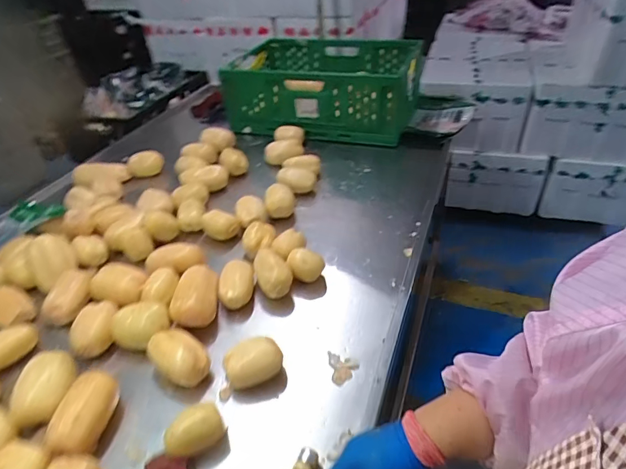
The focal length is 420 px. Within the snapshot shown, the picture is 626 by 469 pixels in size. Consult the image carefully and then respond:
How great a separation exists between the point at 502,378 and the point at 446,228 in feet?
5.16

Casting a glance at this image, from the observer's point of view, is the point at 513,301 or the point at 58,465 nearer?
the point at 58,465

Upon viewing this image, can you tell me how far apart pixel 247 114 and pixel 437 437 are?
1.12 meters

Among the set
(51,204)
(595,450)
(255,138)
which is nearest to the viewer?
(595,450)

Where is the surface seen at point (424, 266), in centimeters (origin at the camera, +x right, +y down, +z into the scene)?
(48.1, 14.0, 182.7)

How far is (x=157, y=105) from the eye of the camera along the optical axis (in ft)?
5.20

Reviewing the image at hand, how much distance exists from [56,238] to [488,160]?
1.59 meters

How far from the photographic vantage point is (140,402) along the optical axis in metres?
0.70

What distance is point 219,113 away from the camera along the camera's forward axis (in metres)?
1.39

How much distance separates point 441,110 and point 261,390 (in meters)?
1.06

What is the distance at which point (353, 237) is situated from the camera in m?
1.01

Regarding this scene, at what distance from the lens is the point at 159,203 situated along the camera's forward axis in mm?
1031

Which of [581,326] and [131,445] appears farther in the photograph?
[131,445]

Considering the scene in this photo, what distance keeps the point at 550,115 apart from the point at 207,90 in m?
1.28

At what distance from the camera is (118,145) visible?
154.1 centimetres

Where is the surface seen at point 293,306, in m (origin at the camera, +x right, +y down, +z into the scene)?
(-0.040, 0.149, 0.870)

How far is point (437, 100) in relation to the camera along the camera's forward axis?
1434 mm

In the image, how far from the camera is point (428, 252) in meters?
1.84

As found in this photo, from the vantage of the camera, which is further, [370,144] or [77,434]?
[370,144]

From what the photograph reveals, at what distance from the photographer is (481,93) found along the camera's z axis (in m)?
1.60

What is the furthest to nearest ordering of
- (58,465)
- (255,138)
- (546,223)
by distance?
(546,223) → (255,138) → (58,465)

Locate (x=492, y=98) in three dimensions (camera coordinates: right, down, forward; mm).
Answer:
(678, -516, 1603)

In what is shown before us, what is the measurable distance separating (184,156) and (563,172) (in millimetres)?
1477
